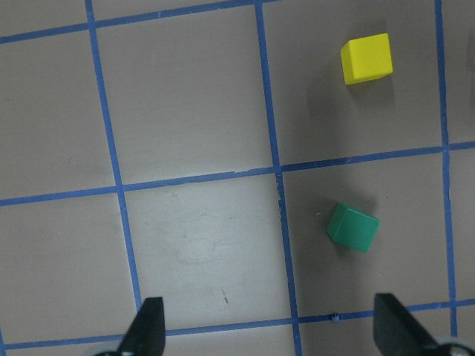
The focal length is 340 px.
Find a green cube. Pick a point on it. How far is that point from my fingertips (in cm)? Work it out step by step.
Where the fingertips would meet: at (266, 302), depth: about 16.0 cm
Green cube: at (352, 228), depth: about 46.2 cm
Forward = object depth - fingertip depth = 46.2 - 16.0 = 30.2 cm
Right of the fingertips: about 13.9 cm
Down from the fingertips: about 0.8 cm
Distance = sqrt(forward^2 + right^2 + down^2) = sqrt(30.2^2 + 13.9^2 + 0.8^2) = 33.3 cm
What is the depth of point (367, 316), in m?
0.532
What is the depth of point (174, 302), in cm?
54.3
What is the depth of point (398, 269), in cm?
52.0
